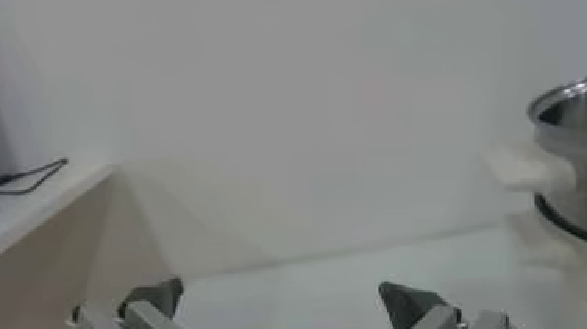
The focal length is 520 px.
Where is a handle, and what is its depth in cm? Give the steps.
Position in the image: (528, 169)
Opposite edges: (485, 163), (575, 171)
Size in pixels = sqrt((575 - 485)^2 + (171 - 163)^2) = 90 px
Actual size ≈ 6.2 cm
Depth = focal length * actual size / size in pixels = 520 * 6.2 / 90 = 35.8 cm
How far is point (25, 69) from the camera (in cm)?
72.3
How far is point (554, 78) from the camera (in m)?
0.648
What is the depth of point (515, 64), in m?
0.649
